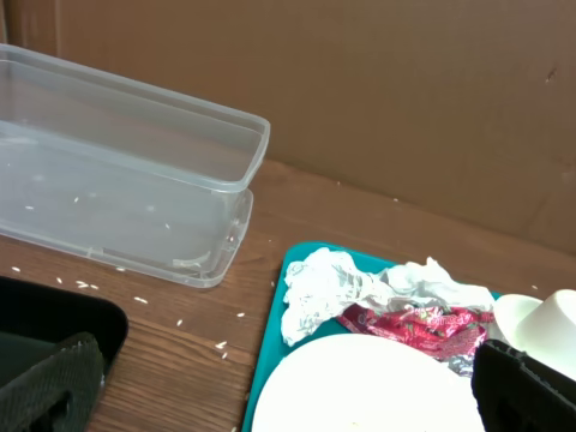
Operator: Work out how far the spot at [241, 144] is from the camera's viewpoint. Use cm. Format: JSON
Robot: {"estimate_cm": 45.5}
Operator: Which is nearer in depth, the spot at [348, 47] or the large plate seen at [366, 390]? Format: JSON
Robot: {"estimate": "large plate seen at [366, 390]"}
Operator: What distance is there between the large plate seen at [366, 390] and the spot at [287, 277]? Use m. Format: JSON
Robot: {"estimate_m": 0.116}
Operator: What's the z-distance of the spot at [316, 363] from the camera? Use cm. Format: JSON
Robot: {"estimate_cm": 28.4}
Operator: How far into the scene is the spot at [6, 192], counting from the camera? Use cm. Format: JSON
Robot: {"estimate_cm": 32.4}
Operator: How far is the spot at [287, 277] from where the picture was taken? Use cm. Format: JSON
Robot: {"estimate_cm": 35.5}
